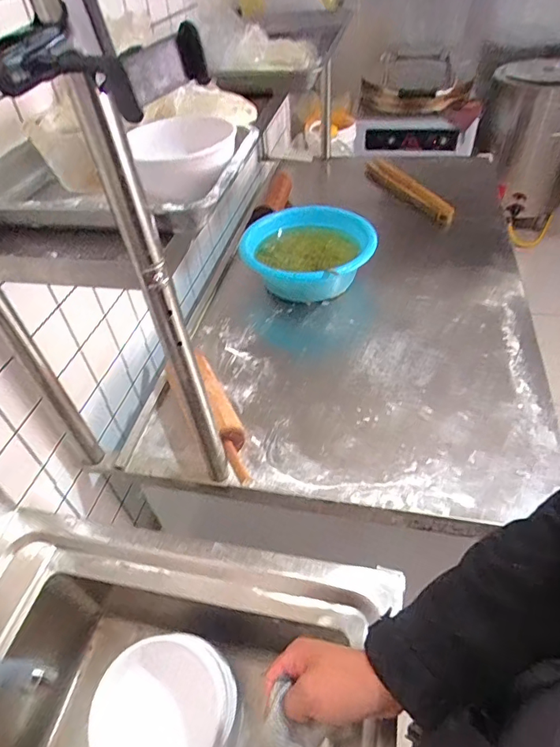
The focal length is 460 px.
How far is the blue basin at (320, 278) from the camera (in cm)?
118.2
